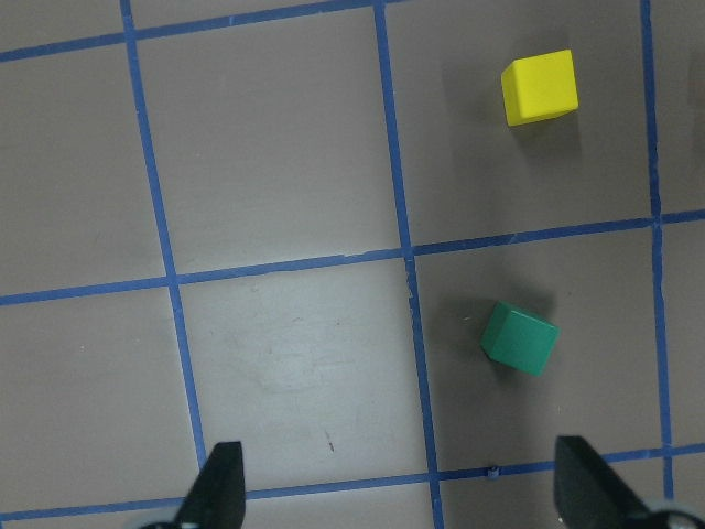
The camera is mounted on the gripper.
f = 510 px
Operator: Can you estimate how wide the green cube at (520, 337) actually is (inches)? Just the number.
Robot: 2.5
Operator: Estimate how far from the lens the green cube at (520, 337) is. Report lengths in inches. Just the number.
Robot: 18.2
